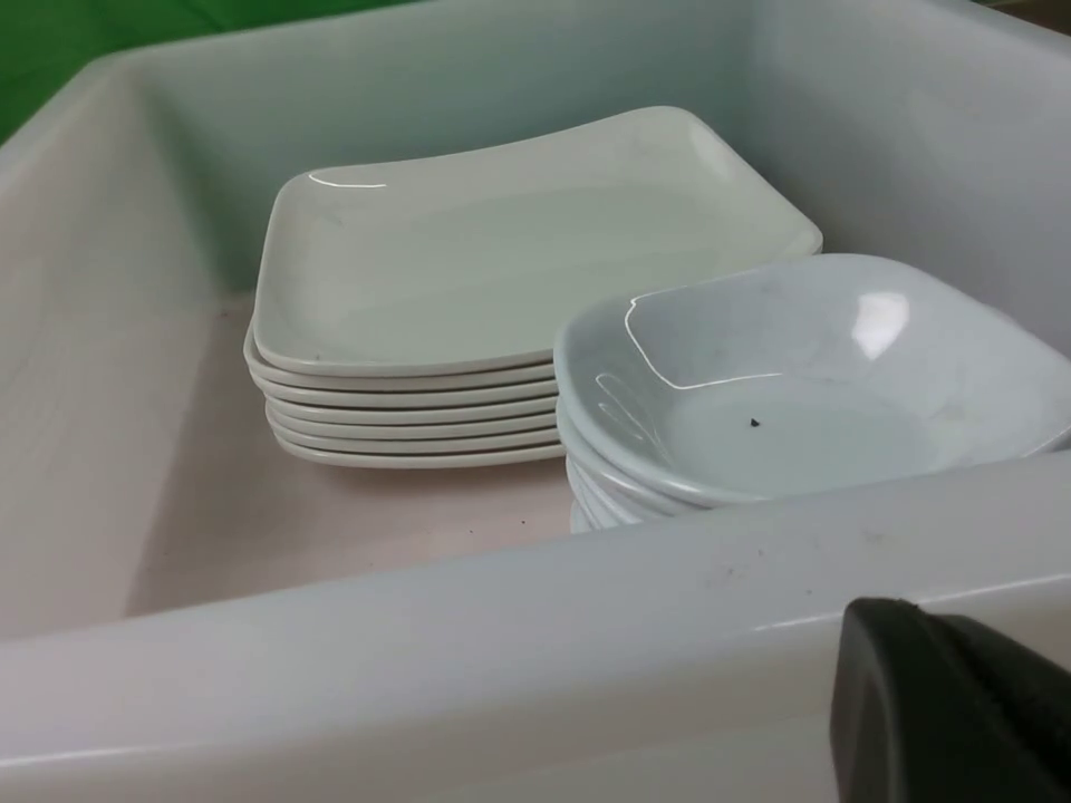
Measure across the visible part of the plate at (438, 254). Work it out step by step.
Actual span ≈ 24.1 cm
Opposite edges: (257, 298), (784, 199)
Span in the image = √((784 - 257)² + (298 - 199)²) = 536 px
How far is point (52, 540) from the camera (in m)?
0.341
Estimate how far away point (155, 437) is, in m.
0.454
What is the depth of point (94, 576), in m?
0.364
